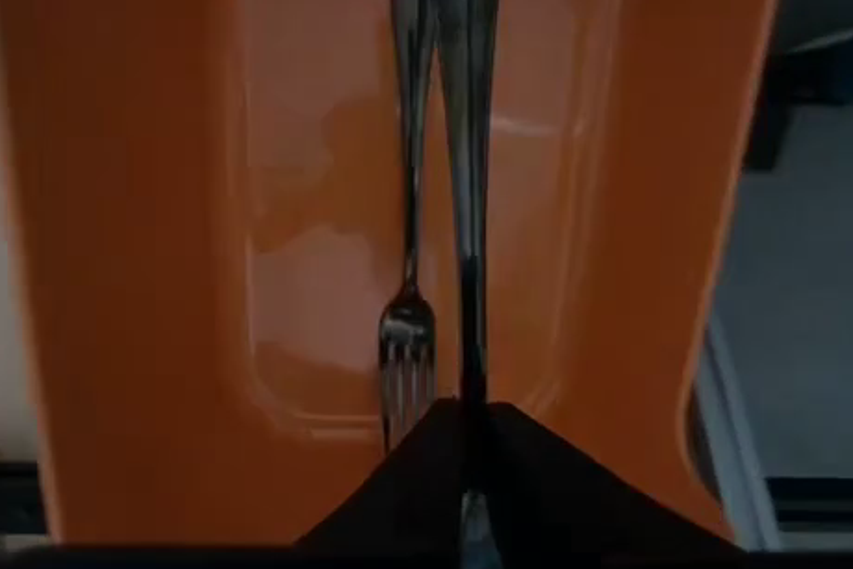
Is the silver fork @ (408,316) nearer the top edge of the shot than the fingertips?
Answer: Yes.
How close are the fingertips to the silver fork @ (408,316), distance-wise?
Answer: 0.152 m.
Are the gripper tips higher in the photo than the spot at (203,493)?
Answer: Yes.
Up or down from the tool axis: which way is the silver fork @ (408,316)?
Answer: Down.
